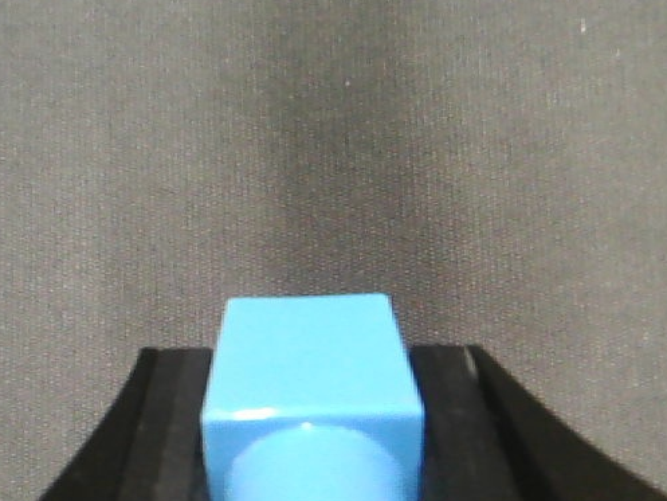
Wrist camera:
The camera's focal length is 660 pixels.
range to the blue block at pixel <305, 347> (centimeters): 9
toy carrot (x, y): Not in frame
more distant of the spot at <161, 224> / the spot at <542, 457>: spot at <161, 224>
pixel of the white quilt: Not visible
